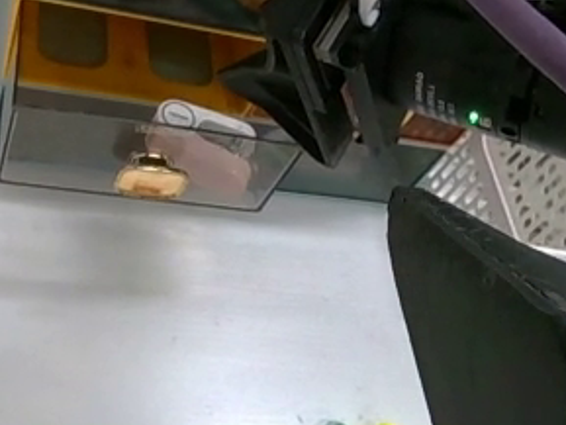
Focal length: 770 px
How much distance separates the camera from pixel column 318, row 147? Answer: approximately 14.1 inches
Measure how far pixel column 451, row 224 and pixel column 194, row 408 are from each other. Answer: approximately 14.9 inches
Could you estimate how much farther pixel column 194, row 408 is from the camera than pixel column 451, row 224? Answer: approximately 13.9 inches
